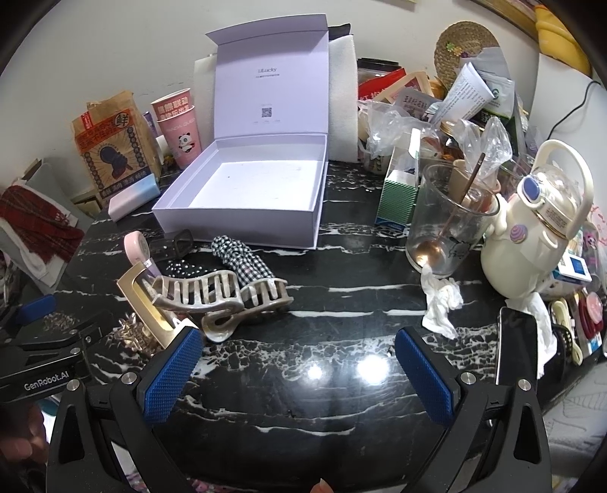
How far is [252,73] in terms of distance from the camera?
33.4 centimetres

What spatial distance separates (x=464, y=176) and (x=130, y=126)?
1.929 feet

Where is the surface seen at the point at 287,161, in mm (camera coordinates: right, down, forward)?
(-23, -188, 422)

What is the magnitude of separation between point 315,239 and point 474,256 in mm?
227

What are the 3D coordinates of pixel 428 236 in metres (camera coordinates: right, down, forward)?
(0.132, -0.023, 0.212)

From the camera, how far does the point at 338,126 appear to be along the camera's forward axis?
1.190 ft

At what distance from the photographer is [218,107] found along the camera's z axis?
0.373m

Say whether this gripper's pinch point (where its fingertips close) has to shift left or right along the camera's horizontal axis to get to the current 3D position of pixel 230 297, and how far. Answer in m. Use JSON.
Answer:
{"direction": "left", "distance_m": 0.059}

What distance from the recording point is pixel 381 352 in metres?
0.198

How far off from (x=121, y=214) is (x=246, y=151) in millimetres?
283

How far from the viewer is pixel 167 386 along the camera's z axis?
69mm

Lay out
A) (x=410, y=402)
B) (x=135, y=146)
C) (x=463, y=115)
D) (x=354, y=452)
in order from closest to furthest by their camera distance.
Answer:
(x=354, y=452) → (x=410, y=402) → (x=463, y=115) → (x=135, y=146)

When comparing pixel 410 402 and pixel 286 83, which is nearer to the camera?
pixel 410 402

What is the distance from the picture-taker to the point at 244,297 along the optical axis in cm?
22.6

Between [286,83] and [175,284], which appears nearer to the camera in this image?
[175,284]

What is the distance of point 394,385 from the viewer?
0.578 ft

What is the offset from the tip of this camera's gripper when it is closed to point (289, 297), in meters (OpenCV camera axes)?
(-0.010, 0.000, 0.088)

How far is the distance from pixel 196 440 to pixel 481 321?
323 millimetres

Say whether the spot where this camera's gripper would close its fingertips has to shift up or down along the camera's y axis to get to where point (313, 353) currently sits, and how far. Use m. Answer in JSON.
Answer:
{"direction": "down", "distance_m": 0.051}

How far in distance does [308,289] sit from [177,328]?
0.456 feet

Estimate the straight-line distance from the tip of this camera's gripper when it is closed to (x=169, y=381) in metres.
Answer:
0.078

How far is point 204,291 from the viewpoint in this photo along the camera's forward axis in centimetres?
18.8

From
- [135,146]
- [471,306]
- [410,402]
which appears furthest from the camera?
[135,146]

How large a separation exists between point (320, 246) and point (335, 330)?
0.110 m

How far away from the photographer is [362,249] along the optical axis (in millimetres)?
279

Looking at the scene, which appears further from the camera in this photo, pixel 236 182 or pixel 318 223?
pixel 236 182

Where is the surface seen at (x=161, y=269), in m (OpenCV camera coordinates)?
(-0.187, 0.015, 0.276)
